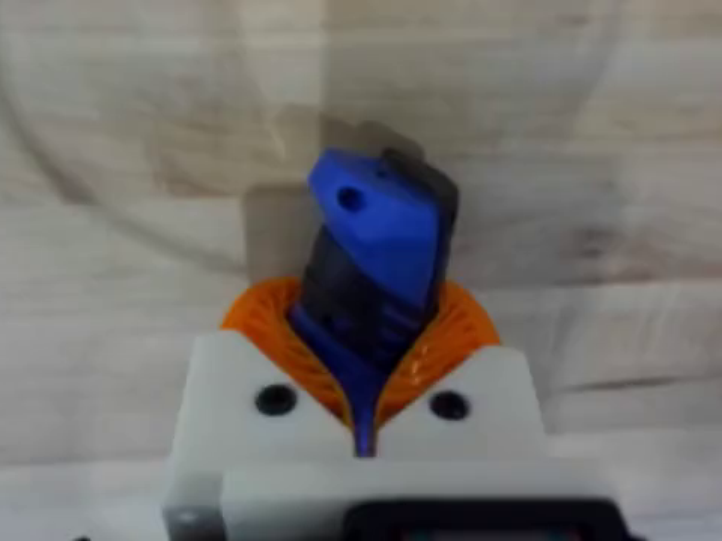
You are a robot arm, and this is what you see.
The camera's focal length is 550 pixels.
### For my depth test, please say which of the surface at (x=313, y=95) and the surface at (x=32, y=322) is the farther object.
The surface at (x=32, y=322).

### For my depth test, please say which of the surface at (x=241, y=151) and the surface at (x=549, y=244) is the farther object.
The surface at (x=549, y=244).

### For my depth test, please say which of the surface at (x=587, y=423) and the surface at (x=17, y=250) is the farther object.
The surface at (x=587, y=423).

